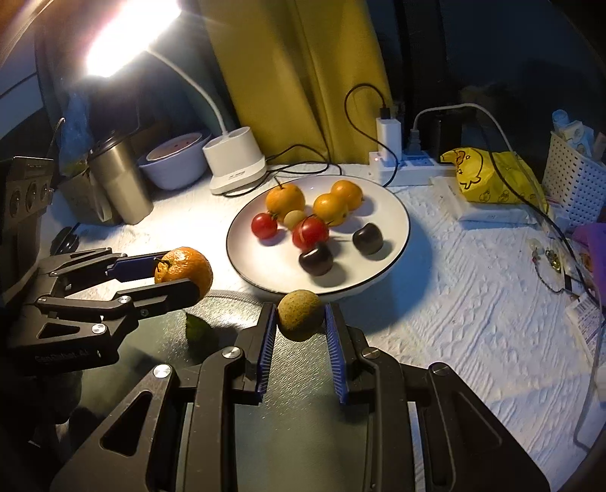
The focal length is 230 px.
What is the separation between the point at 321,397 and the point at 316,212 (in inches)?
6.73

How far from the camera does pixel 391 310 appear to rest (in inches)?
6.60

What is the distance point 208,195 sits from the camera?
1.195ft

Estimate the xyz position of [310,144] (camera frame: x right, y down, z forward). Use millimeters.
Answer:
(18, -177, 373)

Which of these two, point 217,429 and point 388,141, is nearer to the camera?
point 217,429

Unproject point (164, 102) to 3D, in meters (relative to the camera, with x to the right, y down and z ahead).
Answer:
(-0.305, -0.326, 0.382)

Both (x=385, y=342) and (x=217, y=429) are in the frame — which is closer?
(x=217, y=429)

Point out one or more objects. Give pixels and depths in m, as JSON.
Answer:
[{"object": "small tan fruit", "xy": [300, 314], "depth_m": 0.111}]

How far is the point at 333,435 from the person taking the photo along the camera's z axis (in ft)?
0.350

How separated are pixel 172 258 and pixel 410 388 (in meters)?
0.151

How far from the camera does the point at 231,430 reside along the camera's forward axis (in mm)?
49

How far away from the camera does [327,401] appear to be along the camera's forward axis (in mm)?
125

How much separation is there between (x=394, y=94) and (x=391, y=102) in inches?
2.26

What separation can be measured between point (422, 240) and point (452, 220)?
5.6cm

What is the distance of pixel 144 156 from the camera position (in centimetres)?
37.1

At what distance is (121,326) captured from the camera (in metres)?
0.086

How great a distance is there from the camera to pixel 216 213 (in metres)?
0.318

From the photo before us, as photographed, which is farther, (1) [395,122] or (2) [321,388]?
(1) [395,122]
